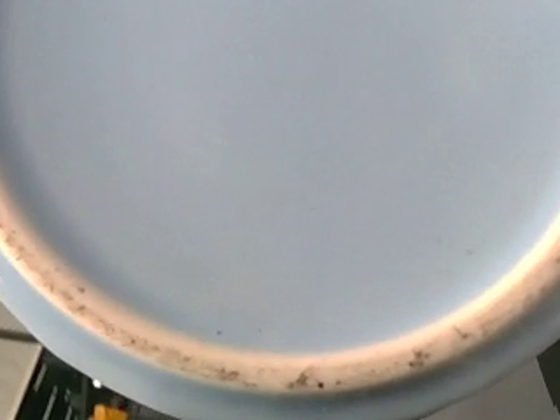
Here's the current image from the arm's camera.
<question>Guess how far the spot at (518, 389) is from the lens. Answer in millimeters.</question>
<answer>607 mm</answer>
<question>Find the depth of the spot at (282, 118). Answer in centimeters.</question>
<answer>9 cm</answer>
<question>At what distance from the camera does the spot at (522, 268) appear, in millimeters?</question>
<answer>86 mm</answer>
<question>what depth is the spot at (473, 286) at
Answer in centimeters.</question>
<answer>9 cm</answer>
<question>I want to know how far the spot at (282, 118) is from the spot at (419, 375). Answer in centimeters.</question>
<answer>4 cm</answer>
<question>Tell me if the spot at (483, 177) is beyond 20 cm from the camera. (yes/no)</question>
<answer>no</answer>
